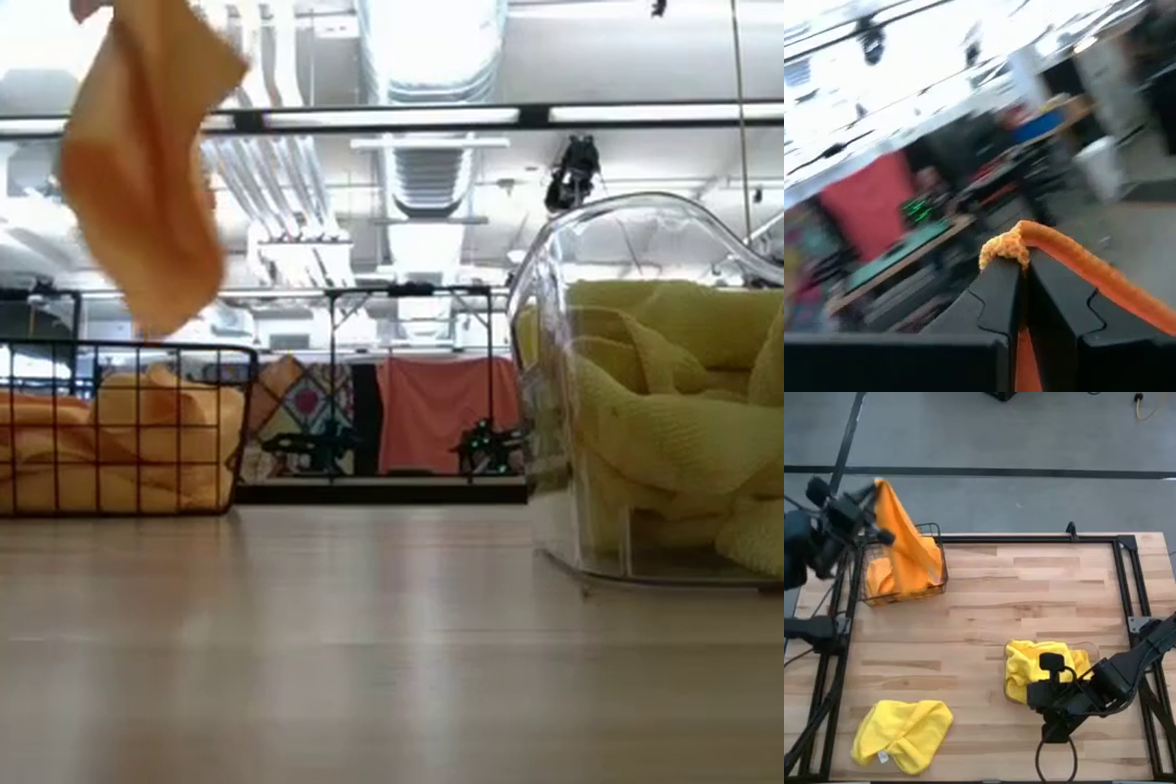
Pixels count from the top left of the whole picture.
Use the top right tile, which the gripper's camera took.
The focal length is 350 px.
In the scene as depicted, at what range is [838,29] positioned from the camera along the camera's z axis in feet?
13.38

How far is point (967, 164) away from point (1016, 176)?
1.654ft

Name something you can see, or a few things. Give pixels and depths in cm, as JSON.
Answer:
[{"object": "orange towel", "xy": [1014, 245], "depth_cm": 9.6}]

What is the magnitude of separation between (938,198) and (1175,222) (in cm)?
211.7

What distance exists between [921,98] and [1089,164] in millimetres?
2243

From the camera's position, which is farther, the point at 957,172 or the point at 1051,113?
the point at 1051,113

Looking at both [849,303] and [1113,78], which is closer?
[849,303]

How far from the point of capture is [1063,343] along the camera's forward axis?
0.215 ft

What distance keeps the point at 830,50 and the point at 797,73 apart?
45.8cm

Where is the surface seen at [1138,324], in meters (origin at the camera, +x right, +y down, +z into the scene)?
(0.027, 0.022, 0.059)

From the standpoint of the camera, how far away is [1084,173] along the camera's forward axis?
4.05 meters

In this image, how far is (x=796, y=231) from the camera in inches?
158.77

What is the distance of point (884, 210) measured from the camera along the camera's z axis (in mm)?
3405

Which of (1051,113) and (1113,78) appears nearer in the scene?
(1051,113)

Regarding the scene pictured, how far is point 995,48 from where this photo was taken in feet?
15.48

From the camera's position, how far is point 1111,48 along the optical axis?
537.5 cm

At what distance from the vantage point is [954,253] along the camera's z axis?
131.16 inches

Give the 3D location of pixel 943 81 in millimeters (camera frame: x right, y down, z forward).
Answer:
(-468, -1483, 4575)
